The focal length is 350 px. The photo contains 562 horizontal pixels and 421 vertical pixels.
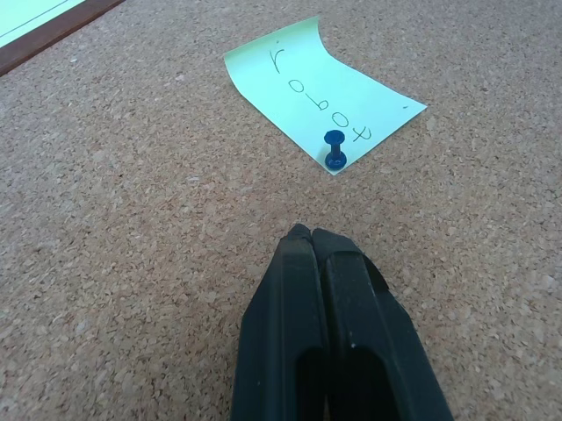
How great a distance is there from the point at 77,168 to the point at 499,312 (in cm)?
14.7

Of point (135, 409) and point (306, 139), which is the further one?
point (306, 139)

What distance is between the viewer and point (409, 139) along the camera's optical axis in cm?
13.3

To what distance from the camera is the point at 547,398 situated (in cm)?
8.2

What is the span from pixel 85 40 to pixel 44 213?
113 millimetres

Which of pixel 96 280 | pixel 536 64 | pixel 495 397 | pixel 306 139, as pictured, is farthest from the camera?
pixel 536 64

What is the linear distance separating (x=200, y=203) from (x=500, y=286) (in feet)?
0.314

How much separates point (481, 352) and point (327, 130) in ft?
0.297

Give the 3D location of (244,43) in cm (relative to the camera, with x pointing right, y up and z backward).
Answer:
(-1.8, 8.7, -17.5)

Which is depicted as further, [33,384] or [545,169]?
[545,169]

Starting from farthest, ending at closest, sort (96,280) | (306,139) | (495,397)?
(306,139)
(96,280)
(495,397)

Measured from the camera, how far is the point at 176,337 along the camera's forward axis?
0.305 feet

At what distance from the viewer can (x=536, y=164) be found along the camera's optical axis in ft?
0.407

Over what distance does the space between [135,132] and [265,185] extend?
6.0 cm

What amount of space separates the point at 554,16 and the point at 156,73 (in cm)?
20.9

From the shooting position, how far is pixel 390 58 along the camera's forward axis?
164 millimetres

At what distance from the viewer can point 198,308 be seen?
97 millimetres

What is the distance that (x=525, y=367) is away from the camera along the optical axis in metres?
0.086

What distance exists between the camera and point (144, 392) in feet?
0.280

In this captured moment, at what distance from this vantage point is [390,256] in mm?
105

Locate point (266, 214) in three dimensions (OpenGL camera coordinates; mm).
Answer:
(-4, -1, -115)

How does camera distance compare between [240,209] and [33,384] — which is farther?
[240,209]

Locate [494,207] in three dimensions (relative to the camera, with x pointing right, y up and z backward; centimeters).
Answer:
(7.2, 0.2, -11.4)
